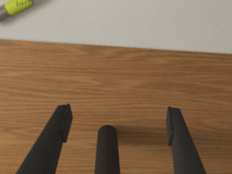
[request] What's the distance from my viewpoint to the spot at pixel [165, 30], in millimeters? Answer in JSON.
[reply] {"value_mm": 275}
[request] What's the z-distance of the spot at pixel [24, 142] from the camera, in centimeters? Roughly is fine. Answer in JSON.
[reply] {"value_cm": 116}
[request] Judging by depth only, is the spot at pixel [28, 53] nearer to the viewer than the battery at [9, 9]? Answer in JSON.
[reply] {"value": false}
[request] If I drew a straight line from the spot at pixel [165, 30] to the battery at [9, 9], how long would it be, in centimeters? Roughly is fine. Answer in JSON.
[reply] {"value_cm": 17}
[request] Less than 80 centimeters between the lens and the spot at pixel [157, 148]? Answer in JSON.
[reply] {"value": false}
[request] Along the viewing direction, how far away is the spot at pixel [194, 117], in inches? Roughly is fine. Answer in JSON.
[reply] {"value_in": 45}
